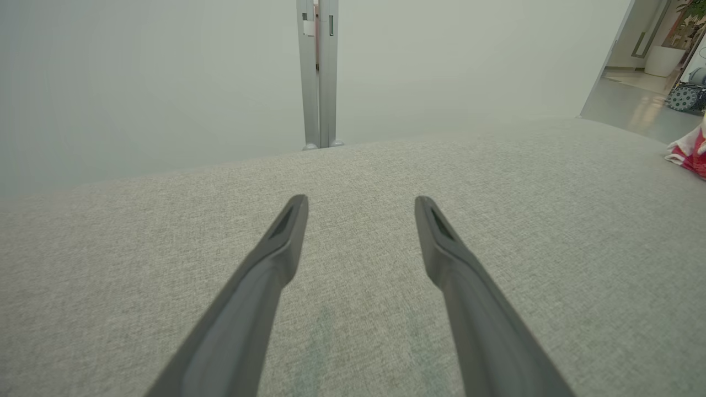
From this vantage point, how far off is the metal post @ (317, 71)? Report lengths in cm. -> 56 cm.
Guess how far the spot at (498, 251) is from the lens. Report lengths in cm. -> 18 cm.
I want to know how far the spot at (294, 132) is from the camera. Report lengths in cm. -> 60 cm.
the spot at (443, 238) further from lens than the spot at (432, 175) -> No.
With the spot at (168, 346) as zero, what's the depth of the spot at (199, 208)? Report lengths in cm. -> 9 cm.
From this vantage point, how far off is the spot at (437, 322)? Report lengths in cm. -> 14 cm.
